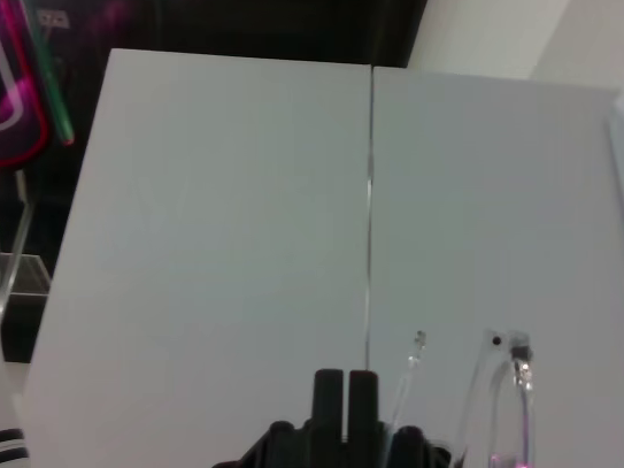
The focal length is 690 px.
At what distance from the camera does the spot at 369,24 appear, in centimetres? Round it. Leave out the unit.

323

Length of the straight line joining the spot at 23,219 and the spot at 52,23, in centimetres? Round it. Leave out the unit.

116

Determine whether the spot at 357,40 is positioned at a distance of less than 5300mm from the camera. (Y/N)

Y

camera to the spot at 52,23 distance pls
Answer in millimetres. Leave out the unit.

3402

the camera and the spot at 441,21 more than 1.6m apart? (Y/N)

Y

